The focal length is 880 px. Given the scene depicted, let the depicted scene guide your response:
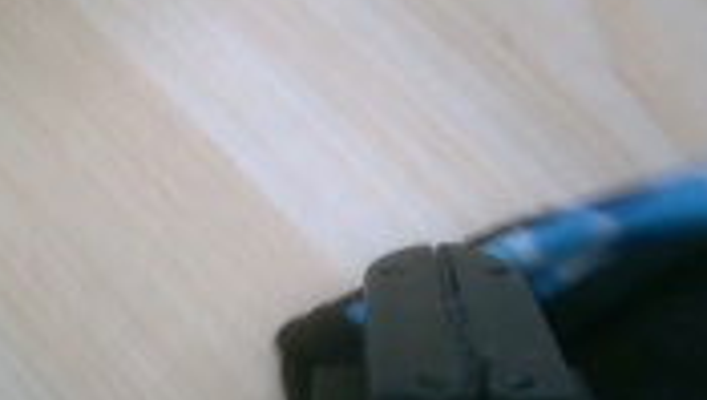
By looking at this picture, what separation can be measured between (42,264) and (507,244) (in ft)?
0.231

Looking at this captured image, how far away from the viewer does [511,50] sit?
0.144 meters

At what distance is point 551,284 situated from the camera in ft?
0.337

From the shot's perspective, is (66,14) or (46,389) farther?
(66,14)

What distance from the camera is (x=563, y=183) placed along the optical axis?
133mm

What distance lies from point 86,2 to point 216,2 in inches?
0.89

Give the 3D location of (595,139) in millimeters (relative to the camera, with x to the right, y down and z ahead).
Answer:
(37, -9, 136)

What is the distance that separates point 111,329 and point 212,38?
5.2 cm

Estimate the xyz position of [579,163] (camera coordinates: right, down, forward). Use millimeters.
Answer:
(34, -5, 134)

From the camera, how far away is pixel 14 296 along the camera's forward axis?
133mm

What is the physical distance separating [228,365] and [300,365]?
0.012 metres

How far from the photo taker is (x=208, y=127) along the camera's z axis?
142 millimetres

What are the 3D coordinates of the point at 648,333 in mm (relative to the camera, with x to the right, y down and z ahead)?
(34, 15, 99)

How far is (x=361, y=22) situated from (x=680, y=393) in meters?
0.081

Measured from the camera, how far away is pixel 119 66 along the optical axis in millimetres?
148

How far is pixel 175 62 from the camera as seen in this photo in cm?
14.7

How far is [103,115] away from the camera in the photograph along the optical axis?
14.4 centimetres

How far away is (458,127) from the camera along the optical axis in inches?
5.46

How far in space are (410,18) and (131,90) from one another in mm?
47
